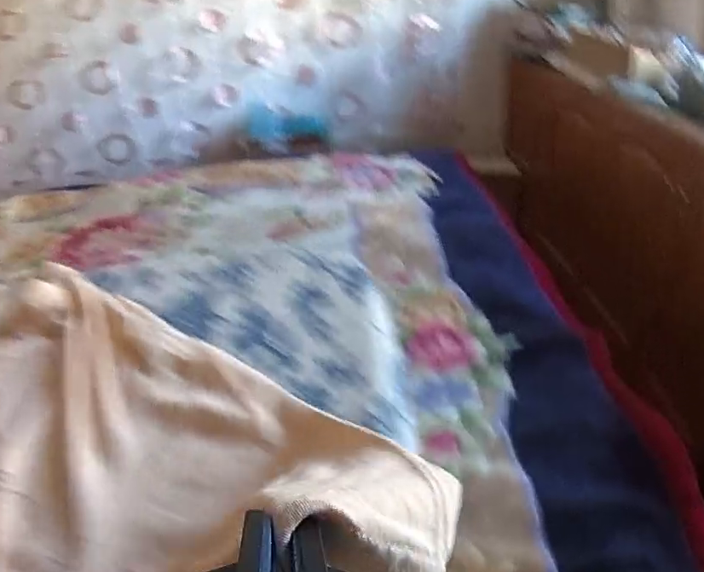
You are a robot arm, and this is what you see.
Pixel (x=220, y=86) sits 192.6 centimetres from the camera.
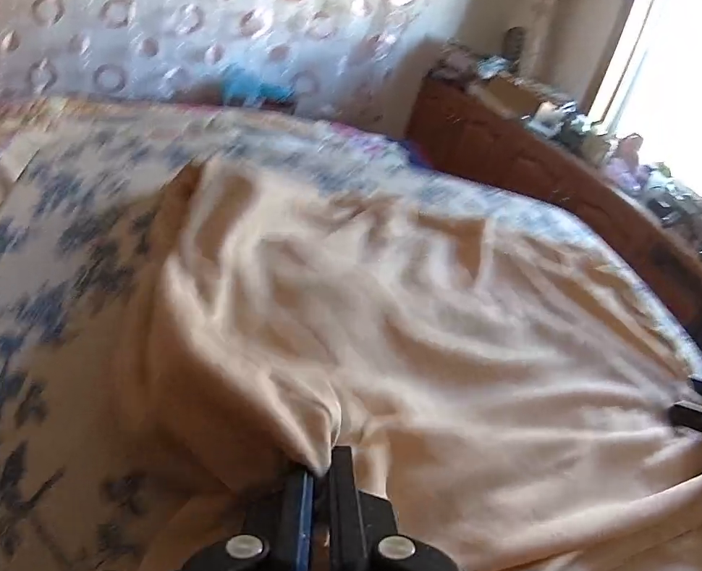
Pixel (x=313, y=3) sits 179.9 centimetres from the camera.
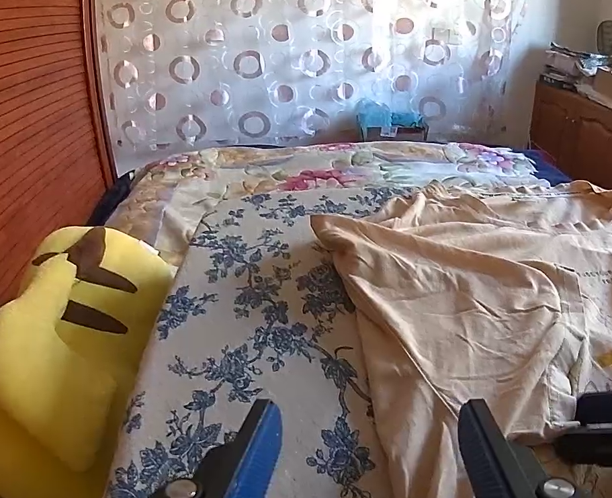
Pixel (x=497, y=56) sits 188.0 centimetres from the camera.
